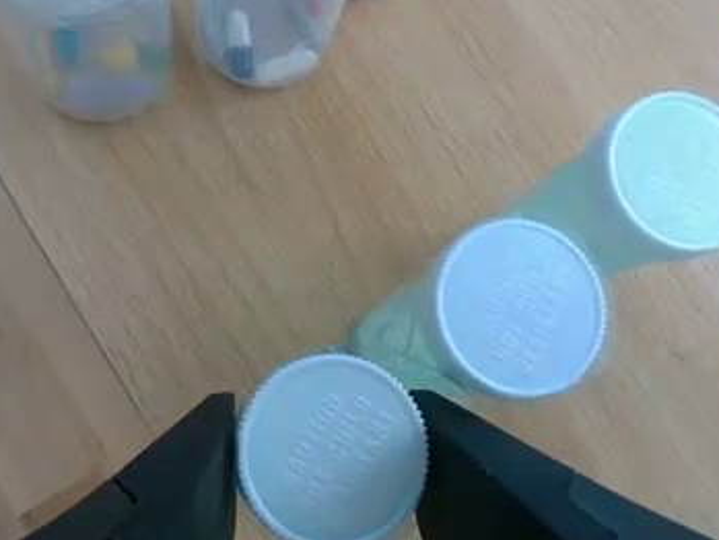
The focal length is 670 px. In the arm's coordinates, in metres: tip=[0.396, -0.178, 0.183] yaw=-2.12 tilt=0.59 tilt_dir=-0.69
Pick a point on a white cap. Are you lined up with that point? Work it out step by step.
White cap: pixel (330, 435)
Spot straight below the gripper: (333, 416)
Error right in the picture ≈ -0.004 m
Error up in the picture ≈ -0.003 m
Picture right, in the arm's axes = (cos(yaw), sin(yaw)) = (cos(-2.12), sin(-2.12)) = (-0.522, -0.853)
Picture up, in the arm's axes = (-sin(yaw), cos(yaw)) = (0.853, -0.522)
Move = error right × picture right + error up × picture up = -0.004 × (-0.522, -0.853) + (-0.003) × (0.853, -0.522) = (0.000, 0.005) m
Target = tip + move = (0.396, -0.178) + (0.000, 0.005) = (0.396, -0.173) m
Distance to move = √(0.000² + 0.005²) = 0.005 m
Lined up (within 0.02 m)? 0.005 < 0.02, so yes
